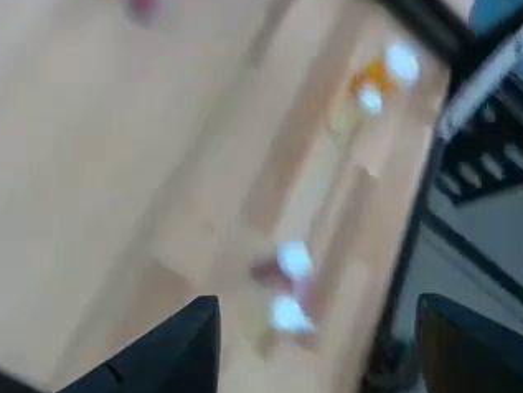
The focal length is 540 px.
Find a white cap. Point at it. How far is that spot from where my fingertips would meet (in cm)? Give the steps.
Where the fingertips would meet: pixel (318, 319), depth: about 11.0 cm
White cap: pixel (401, 58), depth: about 55.9 cm
Forward = object depth - fingertip depth = 55.9 - 11.0 = 44.9 cm
Right of the fingertips: about 12.9 cm
Down from the fingertips: about -19.5 cm
Total distance = sqrt(forward^2 + right^2 + down^2) = sqrt(44.9^2 + 12.9^2 + (-19.5)^2) = 50.6 cm
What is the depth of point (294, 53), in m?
0.57
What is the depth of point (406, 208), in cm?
60.5
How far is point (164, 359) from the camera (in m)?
0.08
